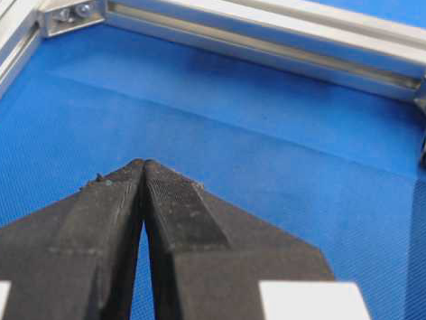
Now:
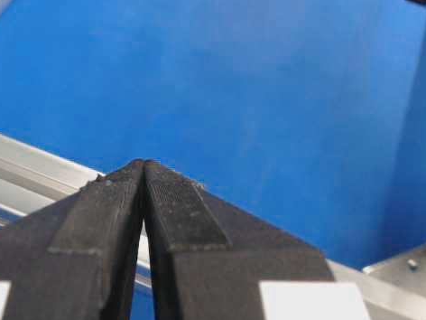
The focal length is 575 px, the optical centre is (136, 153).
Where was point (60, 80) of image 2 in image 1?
out of view
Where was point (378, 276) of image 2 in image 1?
out of view
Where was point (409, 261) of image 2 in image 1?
out of view
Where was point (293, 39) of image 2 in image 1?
out of view
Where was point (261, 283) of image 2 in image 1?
on the gripper
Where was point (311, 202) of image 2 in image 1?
out of view
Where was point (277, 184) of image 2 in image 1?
out of view
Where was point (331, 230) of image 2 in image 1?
out of view
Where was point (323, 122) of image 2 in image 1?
out of view
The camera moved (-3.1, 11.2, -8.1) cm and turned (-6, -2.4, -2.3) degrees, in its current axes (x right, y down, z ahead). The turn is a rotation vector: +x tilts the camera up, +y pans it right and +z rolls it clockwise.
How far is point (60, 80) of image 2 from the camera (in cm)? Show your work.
Match in image 1: out of view, so can't triangulate
Estimated depth ≈ 28.1 cm
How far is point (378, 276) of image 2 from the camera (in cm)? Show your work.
Match in image 1: out of view, so can't triangulate
Estimated depth ≈ 20.4 cm
